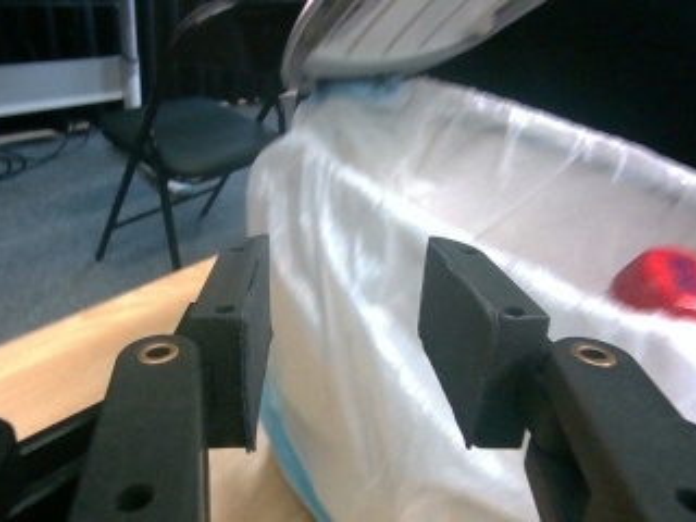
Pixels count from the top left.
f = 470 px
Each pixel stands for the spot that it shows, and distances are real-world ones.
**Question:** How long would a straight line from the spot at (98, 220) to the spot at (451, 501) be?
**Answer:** About 63.4 in

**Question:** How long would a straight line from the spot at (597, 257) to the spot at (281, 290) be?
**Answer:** About 7.9 in

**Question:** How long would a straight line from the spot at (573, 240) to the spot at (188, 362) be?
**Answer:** About 11.2 in

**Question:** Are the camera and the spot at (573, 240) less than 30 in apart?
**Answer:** Yes

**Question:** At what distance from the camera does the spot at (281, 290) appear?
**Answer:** About 7.9 in

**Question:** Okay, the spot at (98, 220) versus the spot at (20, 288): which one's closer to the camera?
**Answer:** The spot at (20, 288)

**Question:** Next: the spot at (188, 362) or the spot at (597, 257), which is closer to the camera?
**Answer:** The spot at (188, 362)

